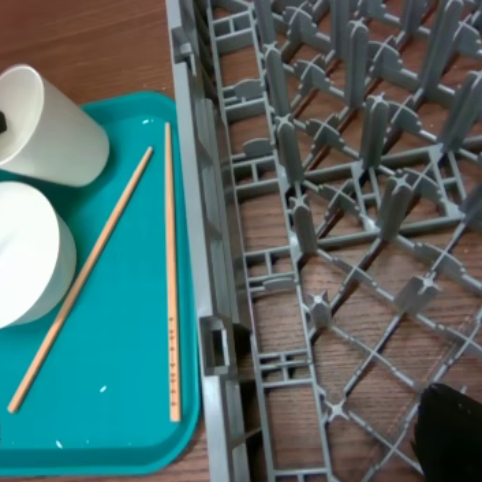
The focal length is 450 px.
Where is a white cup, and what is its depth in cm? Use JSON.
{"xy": [52, 145], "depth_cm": 32.4}
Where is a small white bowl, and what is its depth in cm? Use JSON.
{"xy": [4, 247], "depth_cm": 38.2}
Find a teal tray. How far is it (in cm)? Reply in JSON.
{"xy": [82, 430], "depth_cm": 32.8}
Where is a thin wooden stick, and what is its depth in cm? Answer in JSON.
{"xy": [144, 163], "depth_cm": 37.8}
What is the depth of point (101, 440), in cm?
32.3
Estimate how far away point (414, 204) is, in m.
0.306
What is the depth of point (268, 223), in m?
0.335
